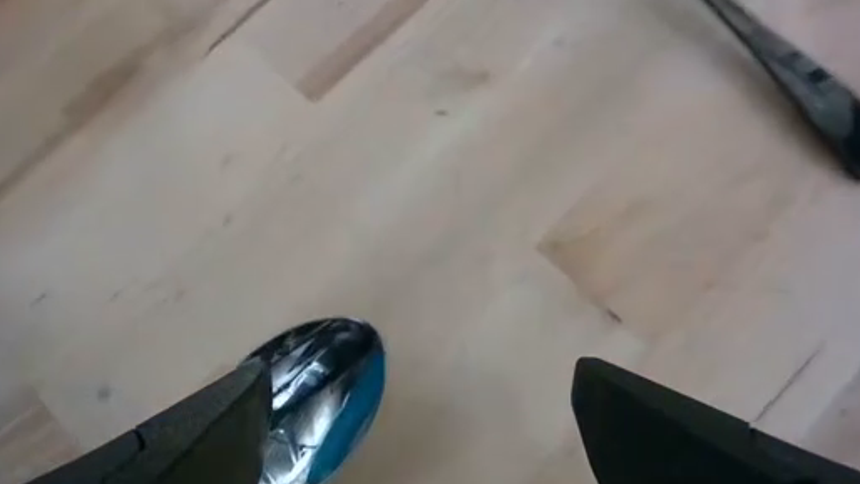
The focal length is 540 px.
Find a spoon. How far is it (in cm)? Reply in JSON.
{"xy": [323, 357], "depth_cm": 13.8}
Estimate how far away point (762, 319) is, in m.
0.16
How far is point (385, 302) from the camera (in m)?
0.17
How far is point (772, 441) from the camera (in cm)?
7.1
